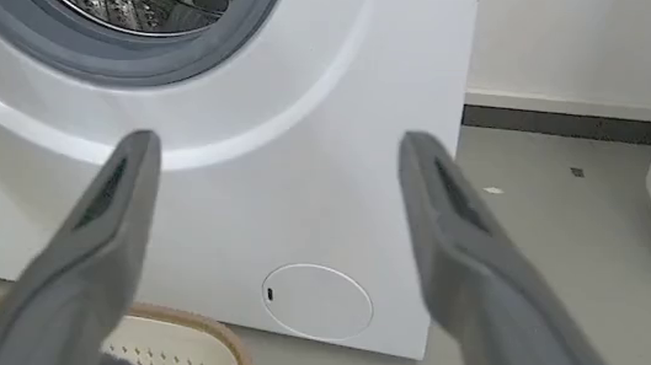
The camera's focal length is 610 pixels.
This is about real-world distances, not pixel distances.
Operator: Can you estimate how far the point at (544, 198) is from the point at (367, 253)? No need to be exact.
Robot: 439 mm
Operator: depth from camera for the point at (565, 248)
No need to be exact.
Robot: 834 mm
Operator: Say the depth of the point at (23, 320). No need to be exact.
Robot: 72 mm
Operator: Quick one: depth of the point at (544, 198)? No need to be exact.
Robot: 913 mm
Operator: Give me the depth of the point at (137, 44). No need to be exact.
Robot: 517 mm
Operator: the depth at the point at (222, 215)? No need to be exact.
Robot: 580 mm
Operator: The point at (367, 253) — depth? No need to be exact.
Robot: 575 mm
